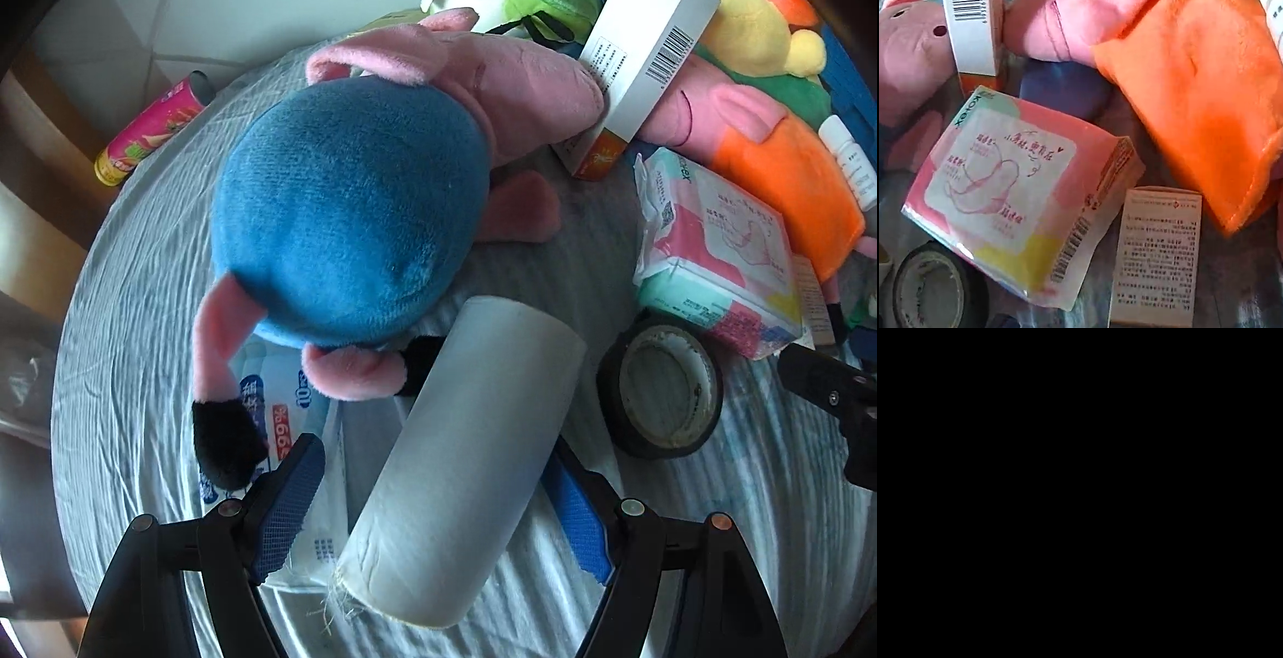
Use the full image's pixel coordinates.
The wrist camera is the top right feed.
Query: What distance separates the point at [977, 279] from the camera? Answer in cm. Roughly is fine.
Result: 15 centimetres.
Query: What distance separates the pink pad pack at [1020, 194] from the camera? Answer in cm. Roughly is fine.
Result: 12 centimetres.
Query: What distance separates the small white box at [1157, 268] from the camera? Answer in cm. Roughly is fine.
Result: 11 centimetres.
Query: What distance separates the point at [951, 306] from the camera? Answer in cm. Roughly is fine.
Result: 15 centimetres.
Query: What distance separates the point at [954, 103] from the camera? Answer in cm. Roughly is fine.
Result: 21 centimetres.
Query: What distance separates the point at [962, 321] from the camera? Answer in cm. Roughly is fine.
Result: 13 centimetres.
